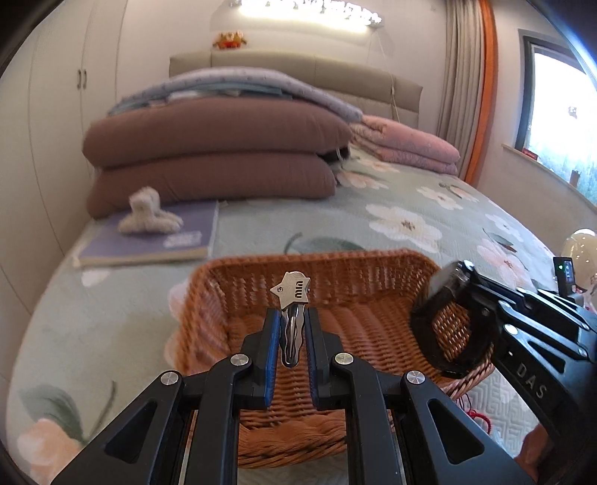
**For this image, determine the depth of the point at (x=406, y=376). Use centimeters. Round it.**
6 centimeters

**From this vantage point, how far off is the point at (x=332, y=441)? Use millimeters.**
103 millimeters

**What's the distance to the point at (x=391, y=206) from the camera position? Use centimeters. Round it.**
56 centimeters

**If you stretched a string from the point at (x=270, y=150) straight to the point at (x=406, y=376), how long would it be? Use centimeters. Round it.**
49 centimeters

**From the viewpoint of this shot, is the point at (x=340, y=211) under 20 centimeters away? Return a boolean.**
False

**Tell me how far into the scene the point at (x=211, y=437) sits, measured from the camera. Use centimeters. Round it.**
4 centimeters

